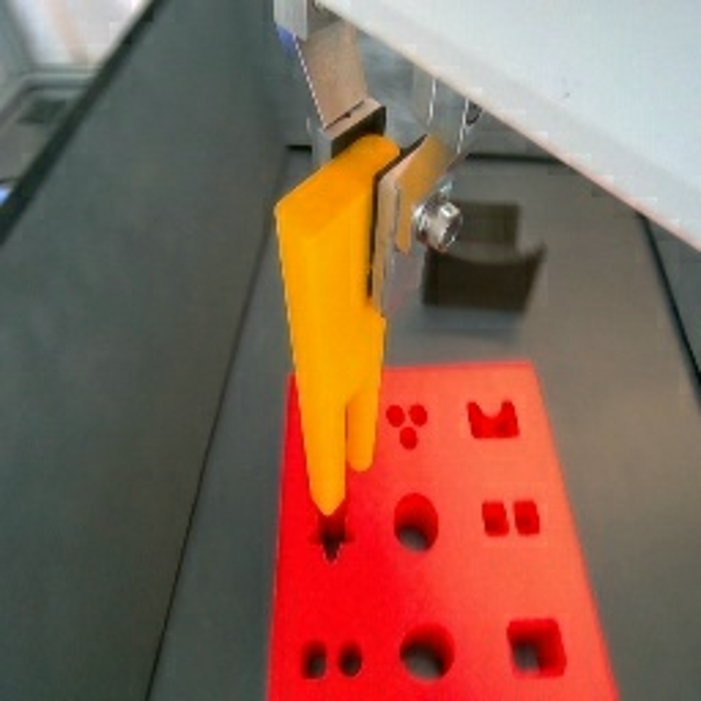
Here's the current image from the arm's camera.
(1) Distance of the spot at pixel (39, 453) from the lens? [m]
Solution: 0.316m
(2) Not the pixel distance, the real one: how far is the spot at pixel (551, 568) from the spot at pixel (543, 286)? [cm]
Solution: 28.1cm
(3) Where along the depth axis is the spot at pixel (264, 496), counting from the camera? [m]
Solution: 0.403m
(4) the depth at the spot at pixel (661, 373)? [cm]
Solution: 44.8cm
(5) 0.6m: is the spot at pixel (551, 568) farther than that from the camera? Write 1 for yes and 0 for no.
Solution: 0
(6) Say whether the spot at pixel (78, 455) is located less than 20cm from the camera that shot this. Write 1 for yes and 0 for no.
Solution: 0
